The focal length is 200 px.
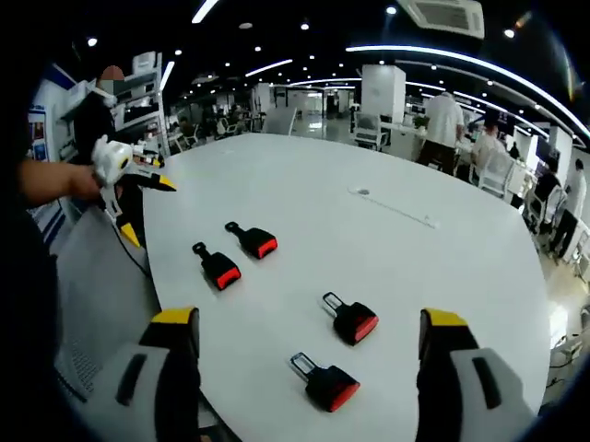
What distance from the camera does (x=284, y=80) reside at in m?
5.653

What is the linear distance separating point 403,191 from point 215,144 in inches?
60.02

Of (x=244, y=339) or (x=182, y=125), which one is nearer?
(x=244, y=339)

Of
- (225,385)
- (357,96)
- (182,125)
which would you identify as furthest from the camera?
(357,96)

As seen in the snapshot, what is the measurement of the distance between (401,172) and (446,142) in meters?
1.986

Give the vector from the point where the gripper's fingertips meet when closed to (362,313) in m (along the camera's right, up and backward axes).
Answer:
(0.077, -0.054, -0.105)

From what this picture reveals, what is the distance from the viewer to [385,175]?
0.713 metres

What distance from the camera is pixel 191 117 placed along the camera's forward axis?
4.820 m

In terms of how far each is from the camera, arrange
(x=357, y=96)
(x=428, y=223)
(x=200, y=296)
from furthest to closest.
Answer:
(x=357, y=96) > (x=428, y=223) > (x=200, y=296)

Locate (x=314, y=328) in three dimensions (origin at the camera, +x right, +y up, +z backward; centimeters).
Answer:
(1.9, -14.2, -24.5)

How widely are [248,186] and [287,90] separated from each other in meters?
5.889

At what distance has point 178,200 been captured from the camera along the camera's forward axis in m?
0.593

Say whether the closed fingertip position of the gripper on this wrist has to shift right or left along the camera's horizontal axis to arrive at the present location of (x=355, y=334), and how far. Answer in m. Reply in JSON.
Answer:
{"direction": "right", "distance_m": 0.064}

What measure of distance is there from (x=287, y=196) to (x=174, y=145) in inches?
173.08

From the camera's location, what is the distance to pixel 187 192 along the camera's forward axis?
0.636 metres

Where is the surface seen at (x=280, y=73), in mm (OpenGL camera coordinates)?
(-734, 5483, -5388)

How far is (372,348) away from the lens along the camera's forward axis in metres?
0.211

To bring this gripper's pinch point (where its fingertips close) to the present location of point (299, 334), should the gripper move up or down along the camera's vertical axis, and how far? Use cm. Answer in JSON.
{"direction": "down", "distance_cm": 8.7}

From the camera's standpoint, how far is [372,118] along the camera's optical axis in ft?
8.899

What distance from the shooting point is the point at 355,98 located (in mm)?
5153

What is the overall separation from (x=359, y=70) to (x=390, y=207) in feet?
20.417

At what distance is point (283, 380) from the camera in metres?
0.182

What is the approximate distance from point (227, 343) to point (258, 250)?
17.4 centimetres

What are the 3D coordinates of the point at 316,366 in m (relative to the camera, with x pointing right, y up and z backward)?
(0.019, -0.173, -0.193)

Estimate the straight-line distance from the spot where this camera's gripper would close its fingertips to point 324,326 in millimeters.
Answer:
147

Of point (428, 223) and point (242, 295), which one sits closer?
point (242, 295)
